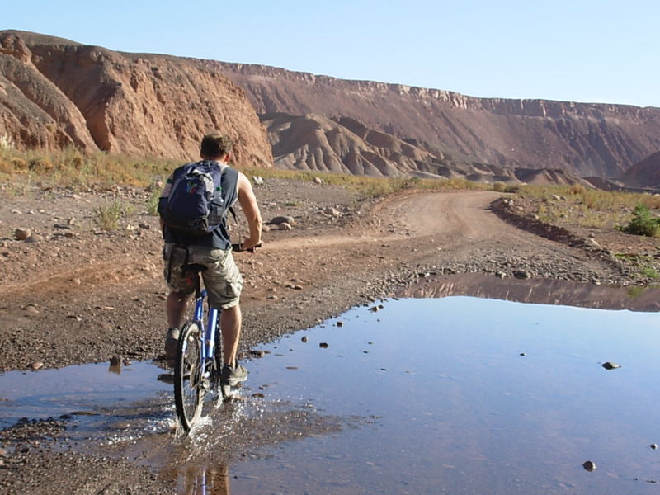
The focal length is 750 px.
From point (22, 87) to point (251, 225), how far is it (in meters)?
38.0

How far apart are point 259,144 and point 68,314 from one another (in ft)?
206

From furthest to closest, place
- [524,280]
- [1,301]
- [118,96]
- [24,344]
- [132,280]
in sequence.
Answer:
[118,96] → [524,280] → [132,280] → [1,301] → [24,344]

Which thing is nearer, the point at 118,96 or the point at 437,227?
the point at 437,227

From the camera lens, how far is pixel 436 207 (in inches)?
953

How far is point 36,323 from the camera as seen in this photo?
6.49 m

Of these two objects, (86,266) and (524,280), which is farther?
(524,280)

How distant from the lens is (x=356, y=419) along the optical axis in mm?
5039

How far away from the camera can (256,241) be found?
16.0ft

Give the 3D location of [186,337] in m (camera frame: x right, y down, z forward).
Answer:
(-0.82, 0.51, 4.31)

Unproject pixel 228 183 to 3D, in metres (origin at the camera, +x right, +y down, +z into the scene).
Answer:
(-0.60, -0.38, 4.46)

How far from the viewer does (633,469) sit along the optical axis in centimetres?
457

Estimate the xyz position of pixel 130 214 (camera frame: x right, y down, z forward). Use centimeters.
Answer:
(-362, -61, 1371)

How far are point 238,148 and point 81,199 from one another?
162 ft

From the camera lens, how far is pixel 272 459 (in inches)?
167

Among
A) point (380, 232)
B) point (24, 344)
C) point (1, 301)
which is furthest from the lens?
point (380, 232)

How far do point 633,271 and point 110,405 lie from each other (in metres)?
10.4

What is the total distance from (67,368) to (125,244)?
4753mm

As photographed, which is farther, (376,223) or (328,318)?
(376,223)

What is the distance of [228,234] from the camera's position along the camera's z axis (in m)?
4.65

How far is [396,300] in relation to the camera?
956 centimetres

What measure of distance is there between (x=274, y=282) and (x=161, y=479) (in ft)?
18.9

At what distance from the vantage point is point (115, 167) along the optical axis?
76.5ft
